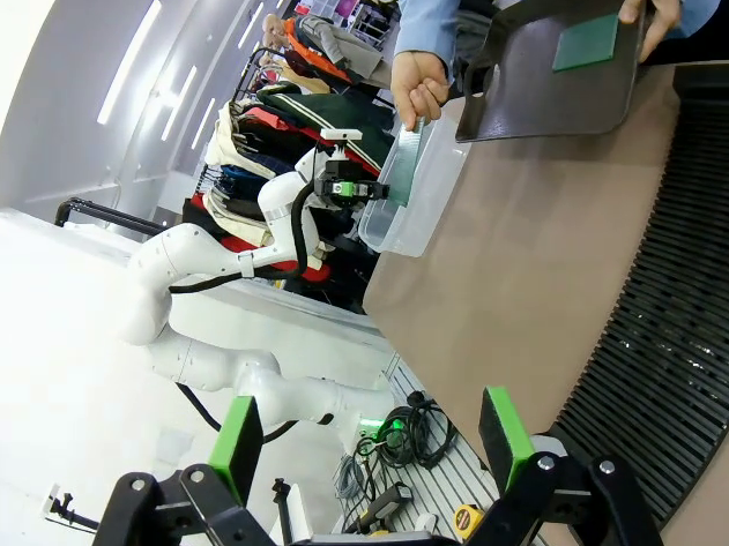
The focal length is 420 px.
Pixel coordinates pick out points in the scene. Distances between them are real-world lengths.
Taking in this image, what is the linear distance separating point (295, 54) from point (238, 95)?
4.962 ft

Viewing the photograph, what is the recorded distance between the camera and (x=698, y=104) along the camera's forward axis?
331 millimetres

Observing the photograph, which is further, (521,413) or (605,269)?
(521,413)

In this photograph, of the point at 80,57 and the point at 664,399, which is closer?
the point at 664,399

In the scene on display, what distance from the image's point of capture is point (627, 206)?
423 mm

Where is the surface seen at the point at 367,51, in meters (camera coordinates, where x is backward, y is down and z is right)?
(-2.917, -1.714, 0.027)

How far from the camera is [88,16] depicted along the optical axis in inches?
70.74

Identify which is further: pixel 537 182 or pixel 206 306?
pixel 206 306

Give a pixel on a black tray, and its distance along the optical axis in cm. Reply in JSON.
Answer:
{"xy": [525, 90], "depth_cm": 58.7}

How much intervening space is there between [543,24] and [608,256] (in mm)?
418

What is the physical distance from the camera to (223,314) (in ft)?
6.288

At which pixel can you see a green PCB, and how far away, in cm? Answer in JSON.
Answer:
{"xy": [584, 43], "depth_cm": 45.9}

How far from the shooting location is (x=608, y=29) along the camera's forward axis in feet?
1.347

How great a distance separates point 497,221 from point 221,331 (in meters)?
1.593

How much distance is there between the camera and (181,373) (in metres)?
0.878

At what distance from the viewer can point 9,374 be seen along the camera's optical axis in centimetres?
163.1

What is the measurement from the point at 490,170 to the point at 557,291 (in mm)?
326

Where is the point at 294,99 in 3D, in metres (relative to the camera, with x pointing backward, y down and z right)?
(-1.819, -0.810, -0.328)

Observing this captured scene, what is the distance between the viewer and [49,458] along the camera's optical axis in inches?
69.80
